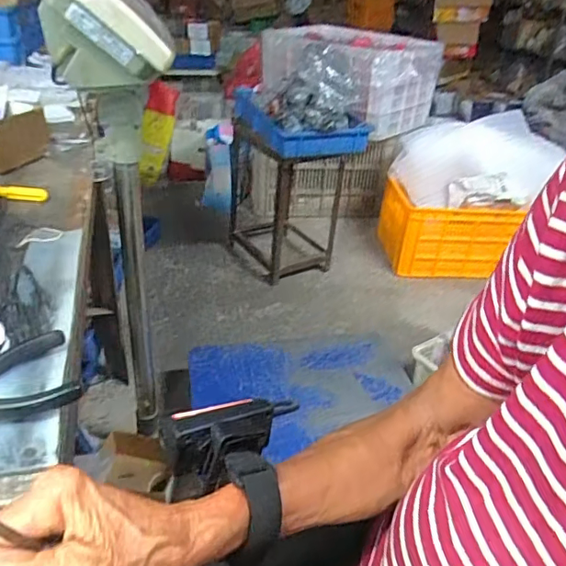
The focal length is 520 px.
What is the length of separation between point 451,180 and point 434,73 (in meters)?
0.433

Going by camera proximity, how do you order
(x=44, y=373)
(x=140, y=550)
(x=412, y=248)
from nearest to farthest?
1. (x=140, y=550)
2. (x=44, y=373)
3. (x=412, y=248)

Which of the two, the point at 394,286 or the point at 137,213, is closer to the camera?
the point at 394,286

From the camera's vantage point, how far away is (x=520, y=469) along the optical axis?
9.87 inches

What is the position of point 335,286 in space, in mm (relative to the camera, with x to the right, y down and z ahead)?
(174, 11, 1718)

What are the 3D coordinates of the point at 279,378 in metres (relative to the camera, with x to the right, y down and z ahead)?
(-0.007, 0.216, 1.186)

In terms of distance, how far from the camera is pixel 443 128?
1.780 m

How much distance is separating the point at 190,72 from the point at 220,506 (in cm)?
262.0

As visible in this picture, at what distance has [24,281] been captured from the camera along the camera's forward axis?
49.7cm

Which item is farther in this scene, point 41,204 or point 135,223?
point 135,223

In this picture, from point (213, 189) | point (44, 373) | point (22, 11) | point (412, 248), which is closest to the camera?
point (44, 373)

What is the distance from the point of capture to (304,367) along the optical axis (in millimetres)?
1222

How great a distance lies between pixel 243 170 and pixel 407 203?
0.654 m

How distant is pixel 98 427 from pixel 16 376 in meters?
0.829

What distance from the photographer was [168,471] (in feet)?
3.664

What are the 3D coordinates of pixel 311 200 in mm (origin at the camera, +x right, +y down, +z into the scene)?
(111, -325, 2067)

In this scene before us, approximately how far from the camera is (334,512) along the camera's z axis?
1.048 feet

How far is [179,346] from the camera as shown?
1444 mm

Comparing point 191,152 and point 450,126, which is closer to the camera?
point 450,126

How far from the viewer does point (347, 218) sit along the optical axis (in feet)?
6.584

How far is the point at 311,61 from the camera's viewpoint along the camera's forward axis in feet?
4.403

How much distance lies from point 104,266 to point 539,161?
1452 mm

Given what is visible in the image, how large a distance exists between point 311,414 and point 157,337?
21.83 inches
